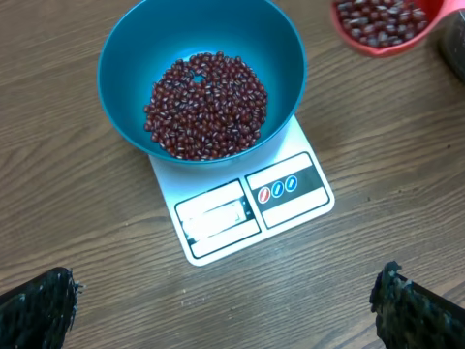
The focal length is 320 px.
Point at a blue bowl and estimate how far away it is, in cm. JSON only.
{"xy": [170, 29], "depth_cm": 29.9}
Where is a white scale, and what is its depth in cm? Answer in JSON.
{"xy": [237, 202], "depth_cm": 30.1}
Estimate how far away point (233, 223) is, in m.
0.30
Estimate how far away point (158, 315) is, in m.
0.29
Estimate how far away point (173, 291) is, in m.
0.30
